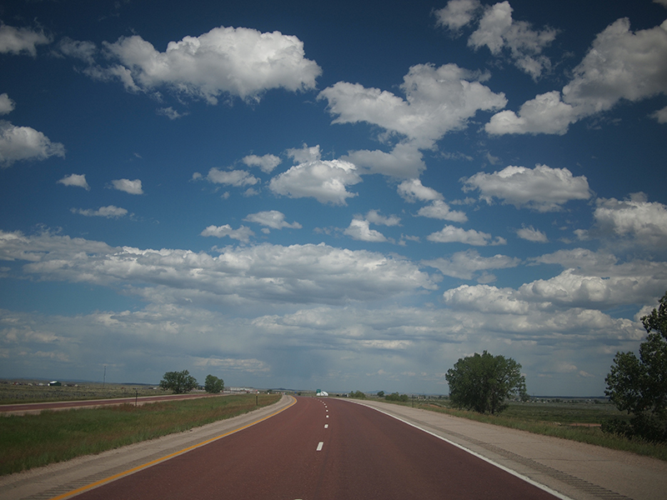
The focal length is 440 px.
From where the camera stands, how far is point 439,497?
7.42 m

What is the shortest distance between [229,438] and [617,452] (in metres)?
12.4

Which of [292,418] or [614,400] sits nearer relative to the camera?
[292,418]

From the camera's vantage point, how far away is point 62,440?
54.3 feet

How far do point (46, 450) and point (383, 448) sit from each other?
9.82 meters

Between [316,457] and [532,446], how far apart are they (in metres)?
7.53

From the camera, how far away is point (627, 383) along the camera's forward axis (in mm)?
33531

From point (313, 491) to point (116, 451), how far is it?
8200 millimetres

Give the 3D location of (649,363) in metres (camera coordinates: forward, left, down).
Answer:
(32.62, -23.25, 8.39)

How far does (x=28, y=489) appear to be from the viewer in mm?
8141

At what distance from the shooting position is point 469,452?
12477mm

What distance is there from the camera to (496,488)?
8.10 metres

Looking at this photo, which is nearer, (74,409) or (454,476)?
(454,476)

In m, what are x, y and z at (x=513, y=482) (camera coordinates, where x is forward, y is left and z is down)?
(8.70, -3.53, 4.56)

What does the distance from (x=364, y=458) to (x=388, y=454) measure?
990 millimetres

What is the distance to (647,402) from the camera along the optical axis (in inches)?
1280

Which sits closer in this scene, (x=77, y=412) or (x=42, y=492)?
(x=42, y=492)

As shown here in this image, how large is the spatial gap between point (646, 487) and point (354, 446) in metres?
7.79

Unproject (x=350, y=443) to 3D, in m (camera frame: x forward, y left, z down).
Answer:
(14.53, -0.56, 6.36)

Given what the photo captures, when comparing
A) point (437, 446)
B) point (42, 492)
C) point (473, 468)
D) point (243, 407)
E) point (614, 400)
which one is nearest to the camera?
point (42, 492)

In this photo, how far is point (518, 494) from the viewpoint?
7695mm

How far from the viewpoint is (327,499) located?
725 cm

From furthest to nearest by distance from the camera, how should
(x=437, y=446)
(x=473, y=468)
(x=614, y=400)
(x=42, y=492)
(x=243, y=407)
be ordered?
(x=243, y=407) > (x=614, y=400) > (x=437, y=446) > (x=473, y=468) > (x=42, y=492)
